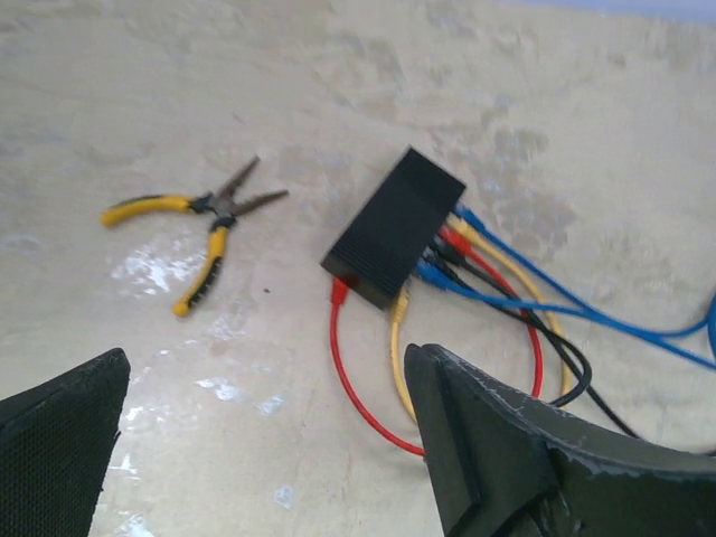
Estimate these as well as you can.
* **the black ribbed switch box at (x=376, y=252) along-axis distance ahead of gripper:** 19.8 cm
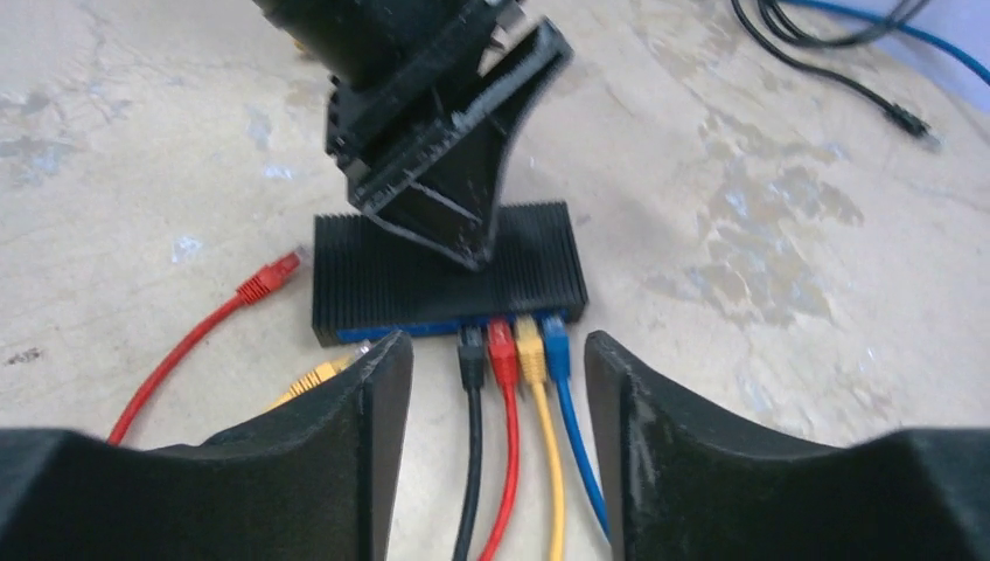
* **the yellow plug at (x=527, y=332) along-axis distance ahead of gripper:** 8.1 cm
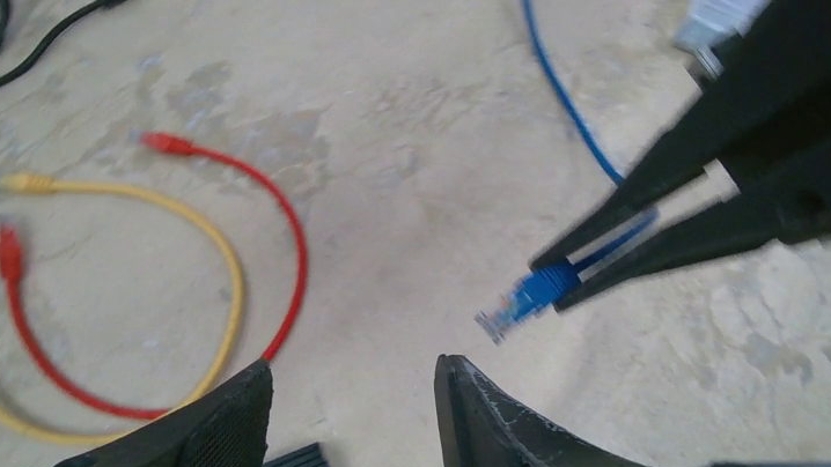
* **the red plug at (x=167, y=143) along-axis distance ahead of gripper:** 22.4 cm
